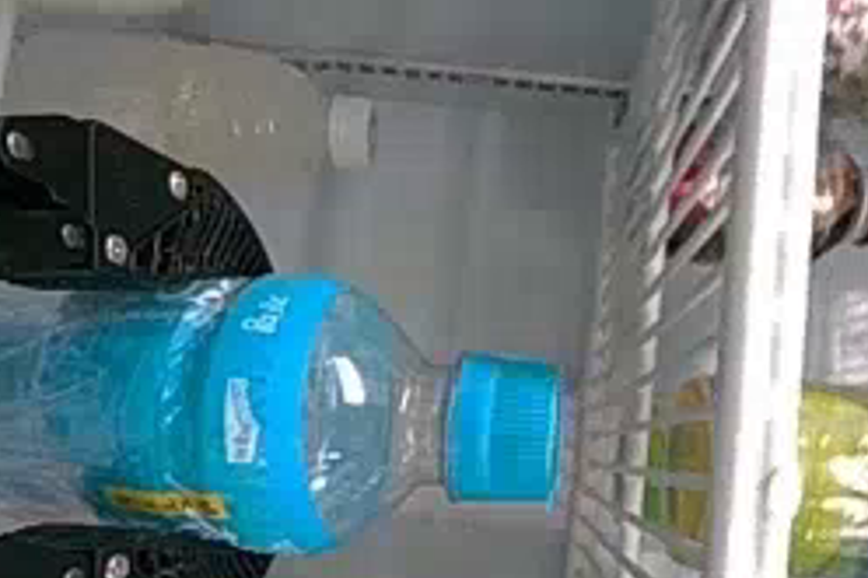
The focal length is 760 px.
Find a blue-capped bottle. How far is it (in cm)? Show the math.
Pixel: (229, 411)
Edge pixels: (225, 281), (225, 537)
Apparent size = 537 − 281 = 256 px
Physical size ≈ 5.2 cm
Depth = focal length × physical size ÷ apparent size = 760 × 5.2 ÷ 256 = 15.4 cm
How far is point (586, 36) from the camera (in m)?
0.420
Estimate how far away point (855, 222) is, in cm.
36.2
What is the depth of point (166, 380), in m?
0.145
